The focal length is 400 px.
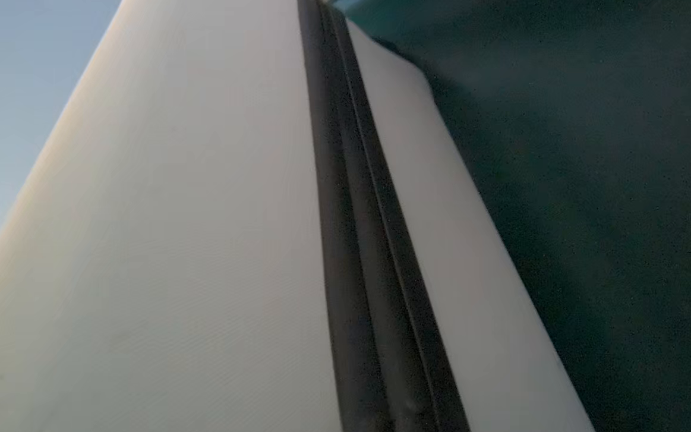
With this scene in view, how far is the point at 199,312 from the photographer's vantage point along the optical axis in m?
0.10

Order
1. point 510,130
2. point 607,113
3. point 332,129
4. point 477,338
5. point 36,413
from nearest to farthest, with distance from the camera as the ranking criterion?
point 36,413 → point 477,338 → point 332,129 → point 607,113 → point 510,130

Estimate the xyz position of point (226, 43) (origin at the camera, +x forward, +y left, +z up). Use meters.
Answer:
(0.156, 0.044, 0.061)

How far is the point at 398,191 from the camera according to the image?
0.15 m

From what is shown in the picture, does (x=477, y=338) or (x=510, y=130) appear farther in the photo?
(x=510, y=130)

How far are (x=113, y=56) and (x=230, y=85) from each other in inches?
1.46

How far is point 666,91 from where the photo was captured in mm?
156

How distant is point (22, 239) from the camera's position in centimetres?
9.6

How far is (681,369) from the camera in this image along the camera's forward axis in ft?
0.44

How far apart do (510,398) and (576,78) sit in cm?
15.8

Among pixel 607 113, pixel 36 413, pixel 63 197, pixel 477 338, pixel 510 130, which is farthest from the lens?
pixel 510 130

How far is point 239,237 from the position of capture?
11.2cm

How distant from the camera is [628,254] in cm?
15.8

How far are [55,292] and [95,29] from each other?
2.590 ft

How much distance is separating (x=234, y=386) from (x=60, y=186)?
0.06 meters

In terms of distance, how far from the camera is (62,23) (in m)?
0.70

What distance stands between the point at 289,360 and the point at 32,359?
50 millimetres

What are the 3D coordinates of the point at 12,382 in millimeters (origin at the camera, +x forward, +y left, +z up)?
(80, 62, -29)

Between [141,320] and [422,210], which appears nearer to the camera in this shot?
[141,320]

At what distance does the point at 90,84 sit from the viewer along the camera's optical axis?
0.426ft

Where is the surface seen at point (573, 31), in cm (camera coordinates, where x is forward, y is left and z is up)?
(20.3, -12.2, 9.2)

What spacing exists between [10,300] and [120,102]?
0.06 m

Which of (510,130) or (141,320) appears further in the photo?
(510,130)
